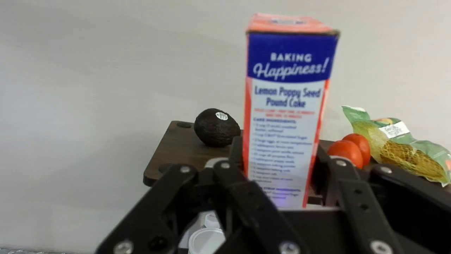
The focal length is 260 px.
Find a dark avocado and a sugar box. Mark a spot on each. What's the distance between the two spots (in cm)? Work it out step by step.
Dark avocado: pixel (216, 128), depth: about 44.8 cm
Sugar box: pixel (287, 113), depth: about 12.0 cm
Offset across the image: about 4.7 cm
Depth offset = 44.8 - 12.0 = 32.8 cm
Distance = sqrt(offset across the image^2 + depth offset^2) = sqrt(4.7^2 + 32.8^2) = 33.1 cm
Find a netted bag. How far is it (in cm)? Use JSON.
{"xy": [405, 152], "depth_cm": 49.2}
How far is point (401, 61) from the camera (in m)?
0.723
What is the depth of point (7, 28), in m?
0.628
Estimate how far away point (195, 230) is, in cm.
60.7
